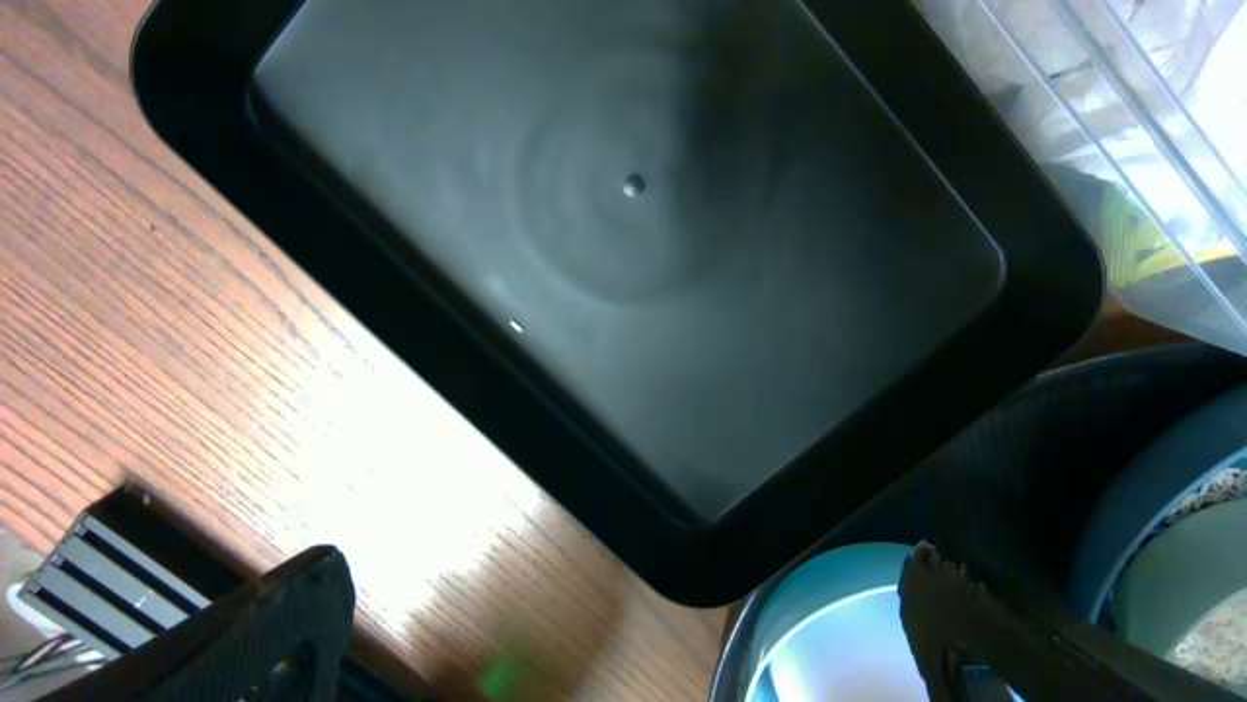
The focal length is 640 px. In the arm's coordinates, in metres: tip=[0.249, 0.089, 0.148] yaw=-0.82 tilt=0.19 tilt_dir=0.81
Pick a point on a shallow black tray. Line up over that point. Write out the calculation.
Shallow black tray: at (716, 340)
Where the gripper would land: (631, 330)
Error right in the picture ≈ 0.033 m
Error up in the picture ≈ -0.003 m
Picture right, in the arm's axes = (cos(yaw), sin(yaw)) = (cos(-0.82), sin(-0.82)) = (0.682, -0.731)
Picture up, in the arm's axes = (-sin(yaw), cos(yaw)) = (0.731, 0.682)
Move = error right × picture right + error up × picture up = 0.033 × (0.682, -0.731) + (-0.003) × (0.731, 0.682) = (0.020, -0.026) m
New position = tip + move = (0.249, 0.089) + (0.020, -0.026) = (0.269, 0.063) m
Distance to move = √(0.020² + (-0.026)²) = 0.033 m
Lined up before moving (within 0.02 m)? 0.033 ≥ 0.02, so no
